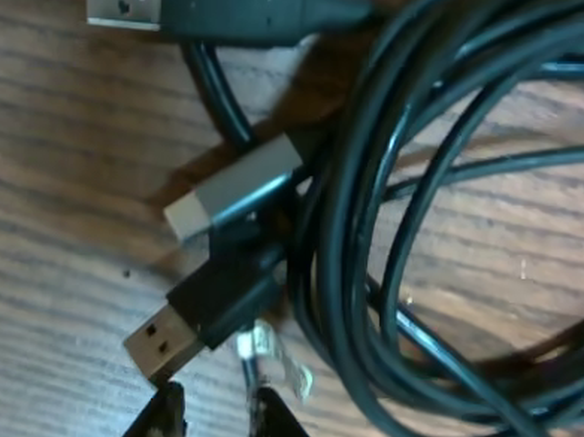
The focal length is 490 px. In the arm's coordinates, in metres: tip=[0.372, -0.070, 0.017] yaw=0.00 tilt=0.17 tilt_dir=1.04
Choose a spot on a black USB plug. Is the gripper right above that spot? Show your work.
Black USB plug: at (166, 340)
Where the gripper would land: (210, 343)
Offset right in the picture ≈ -0.010 m
Offset up in the picture ≈ 0.010 m
Picture right, in the arm's axes = (cos(yaw), sin(yaw)) = (cos(0.00), sin(0.00)) = (1.000, 0.000)
Picture up, in the arm's axes = (-sin(yaw), cos(yaw)) = (0.000, 1.000)
Move = offset right × picture right + offset up × picture up = -0.010 × (1.000, 0.000) + 0.010 × (0.000, 1.000) = (-0.010, 0.010) m
Goal = tip + move = (0.372, -0.070) + (-0.010, 0.010) = (0.362, -0.060) m
Distance to move = √((-0.010)² + 0.010²) = 0.014 m
Lined up (within 0.02 m)? 0.014 < 0.02, so yes
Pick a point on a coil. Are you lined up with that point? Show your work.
Coil: at (462, 193)
Where the gripper would land: (210, 343)
Offset right in the picture ≈ 0.058 m
Offset up in the picture ≈ 0.038 m
Picture right, in the arm's axes = (cos(yaw), sin(yaw)) = (cos(0.00), sin(0.00)) = (1.000, 0.000)
Picture up, in the arm's axes = (-sin(yaw), cos(yaw)) = (0.000, 1.000)
Move = offset right × picture right + offset up × picture up = 0.058 × (1.000, 0.000) + 0.038 × (0.000, 1.000) = (0.058, 0.038) m
Goal = tip + move = (0.372, -0.070) + (0.058, 0.038) = (0.430, -0.032) m
Distance to move = √(0.058² + 0.038²) = 0.069 m
Lined up (within 0.02 m)? 0.069 ≥ 0.02, so no
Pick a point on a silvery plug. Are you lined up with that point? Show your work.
Silvery plug: at (230, 193)
Where the gripper would land: (210, 343)
Offset right in the picture ≈ 0.003 m
Offset up in the picture ≈ 0.040 m
Picture right, in the arm's axes = (cos(yaw), sin(yaw)) = (cos(0.00), sin(0.00)) = (1.000, 0.000)
Picture up, in the arm's axes = (-sin(yaw), cos(yaw)) = (0.000, 1.000)
Move = offset right × picture right + offset up × picture up = 0.003 × (1.000, 0.000) + 0.040 × (0.000, 1.000) = (0.003, 0.040) m
Goal = tip + move = (0.372, -0.070) + (0.003, 0.040) = (0.375, -0.030) m
Distance to move = √(0.003² + 0.040²) = 0.040 m
Lined up (within 0.02 m)? 0.040 ≥ 0.02, so no
